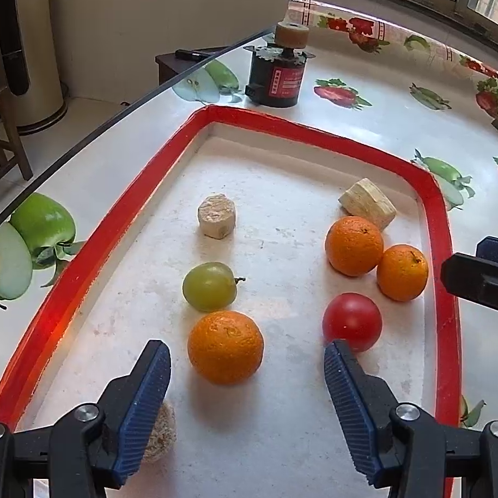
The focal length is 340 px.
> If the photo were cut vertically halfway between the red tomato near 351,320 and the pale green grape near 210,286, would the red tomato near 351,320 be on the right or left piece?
right
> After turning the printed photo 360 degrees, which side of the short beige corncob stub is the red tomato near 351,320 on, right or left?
right
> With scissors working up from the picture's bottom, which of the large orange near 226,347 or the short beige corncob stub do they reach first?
the large orange
